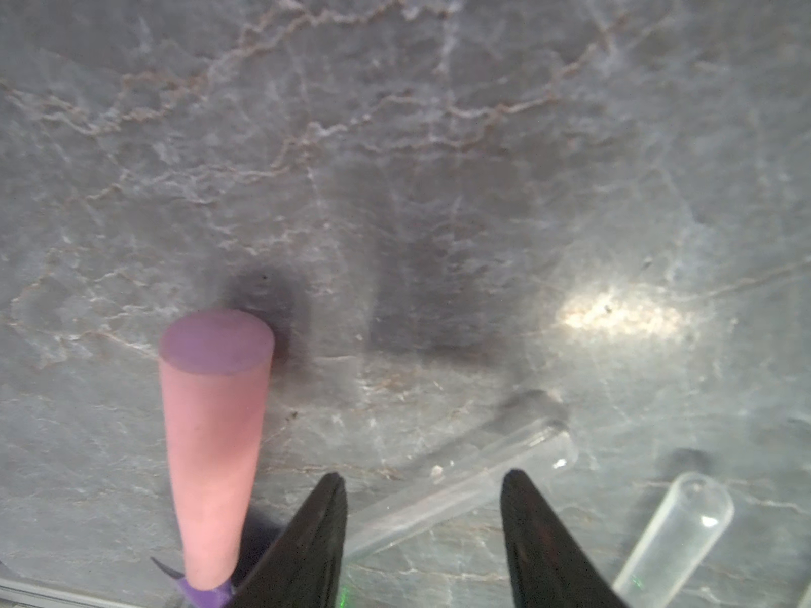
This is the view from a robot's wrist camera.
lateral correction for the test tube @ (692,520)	8.5 centimetres to the right
